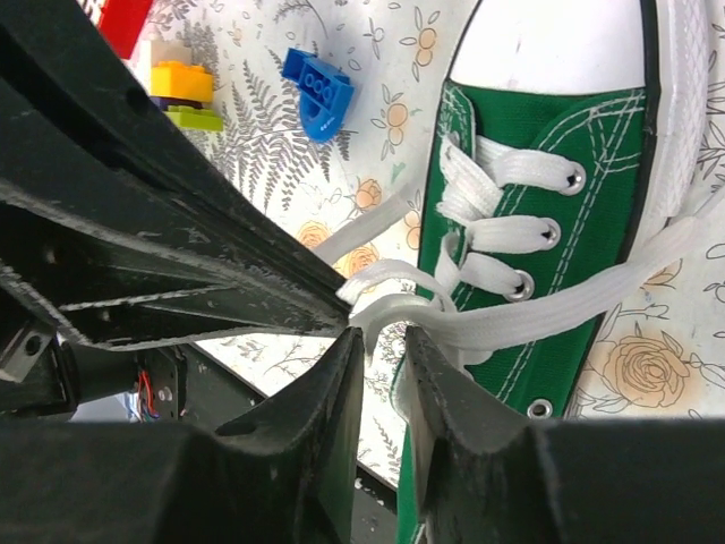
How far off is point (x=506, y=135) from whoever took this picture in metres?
Its depth is about 0.153 metres.
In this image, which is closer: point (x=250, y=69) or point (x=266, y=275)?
Point (x=266, y=275) is closer.
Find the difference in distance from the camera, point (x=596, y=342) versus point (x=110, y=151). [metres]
Roughly 0.063 metres farther from the camera.
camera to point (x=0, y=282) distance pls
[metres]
Roughly 0.130 metres.
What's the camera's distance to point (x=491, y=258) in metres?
Maybe 0.144 metres.
